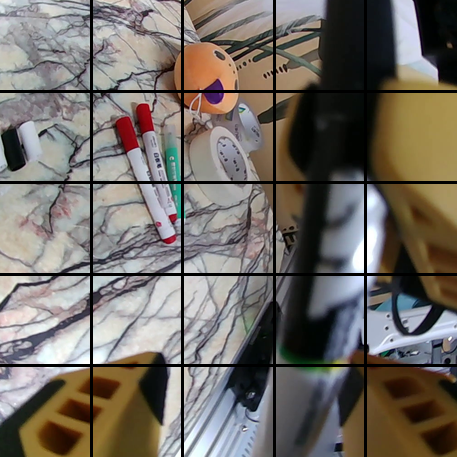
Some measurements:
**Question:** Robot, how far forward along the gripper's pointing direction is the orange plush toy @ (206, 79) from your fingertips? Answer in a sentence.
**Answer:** The approach depth from the fingertips to the orange plush toy @ (206, 79) is about 13.9 inches.

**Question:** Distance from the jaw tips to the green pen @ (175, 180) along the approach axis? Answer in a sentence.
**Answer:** The gripper's remaining advance to be level with the green pen @ (175, 180) is 10.7 inches.

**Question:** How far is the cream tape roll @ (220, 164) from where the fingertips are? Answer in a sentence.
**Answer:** The straight-line distance between the gripper tips and the cream tape roll @ (220, 164) is 13.2 inches.

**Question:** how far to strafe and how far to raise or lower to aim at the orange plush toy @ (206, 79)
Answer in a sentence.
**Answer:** Depth aside, aligning with the orange plush toy @ (206, 79) needs a move of 1.6 inches left and 3.0 inches up.

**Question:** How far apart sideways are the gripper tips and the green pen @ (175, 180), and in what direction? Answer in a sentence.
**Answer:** With respect to the gripper tips, the lateral displacement of the green pen @ (175, 180) is 2.9 inches left.

